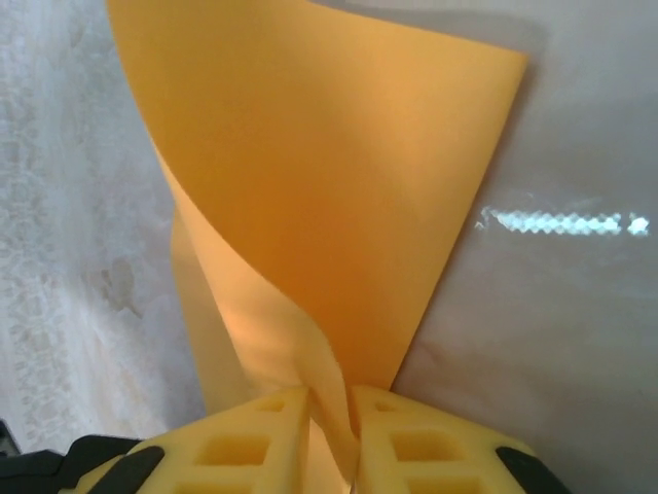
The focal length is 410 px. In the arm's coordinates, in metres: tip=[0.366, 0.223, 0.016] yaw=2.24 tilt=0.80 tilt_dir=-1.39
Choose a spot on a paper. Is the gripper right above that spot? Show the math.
Paper: pixel (329, 185)
Where the gripper would land: (332, 404)
Offset right in the picture ≈ 0.001 m
Offset up in the picture ≈ 0.050 m
Picture right, in the arm's axes = (cos(yaw), sin(yaw)) = (cos(2.24), sin(2.24)) = (-0.620, 0.784)
Picture up, in the arm's axes = (-sin(yaw), cos(yaw)) = (-0.784, -0.620)
Move = offset right × picture right + offset up × picture up = 0.001 × (-0.620, 0.784) + 0.050 × (-0.784, -0.620) = (-0.040, -0.030) m
Target = tip + move = (0.366, 0.223) + (-0.040, -0.030) = (0.326, 0.193) m
Distance to move = √((-0.040)² + (-0.030)²) = 0.050 m
Lined up (within 0.02 m)? 0.050 ≥ 0.02, so no
